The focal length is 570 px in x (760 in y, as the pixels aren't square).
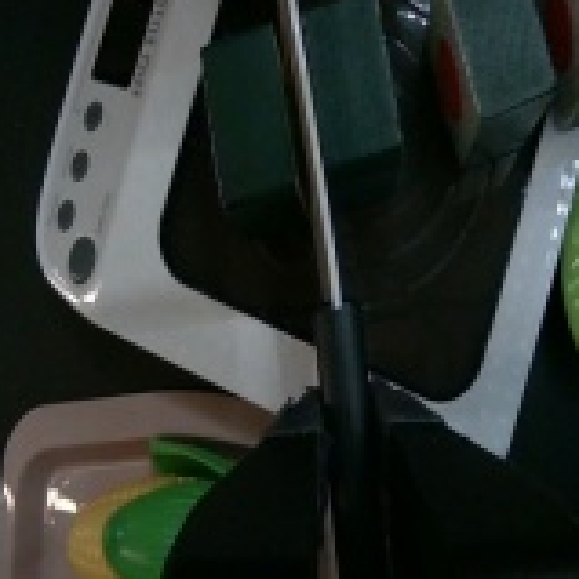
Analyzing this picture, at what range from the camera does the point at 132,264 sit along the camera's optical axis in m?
0.204

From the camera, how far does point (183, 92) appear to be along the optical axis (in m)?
0.208

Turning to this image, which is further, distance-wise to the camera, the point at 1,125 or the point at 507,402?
the point at 1,125

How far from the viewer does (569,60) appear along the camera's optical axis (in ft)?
0.590

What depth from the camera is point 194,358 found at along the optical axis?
19.8 cm

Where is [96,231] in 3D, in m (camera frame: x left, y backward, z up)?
(0.069, -0.209, 0.016)

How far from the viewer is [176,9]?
213 millimetres

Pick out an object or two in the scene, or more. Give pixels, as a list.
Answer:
- rod (307,103)

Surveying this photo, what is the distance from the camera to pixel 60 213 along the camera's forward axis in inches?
8.47

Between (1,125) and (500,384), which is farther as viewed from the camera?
(1,125)

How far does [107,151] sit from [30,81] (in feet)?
0.228

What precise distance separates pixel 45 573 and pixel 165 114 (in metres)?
0.146

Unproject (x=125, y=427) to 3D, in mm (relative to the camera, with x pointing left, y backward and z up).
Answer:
(63, -219, -40)

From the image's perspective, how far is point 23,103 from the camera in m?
0.254

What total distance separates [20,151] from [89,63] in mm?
54

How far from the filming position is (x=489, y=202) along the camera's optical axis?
197 mm

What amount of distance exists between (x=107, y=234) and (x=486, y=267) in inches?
5.25
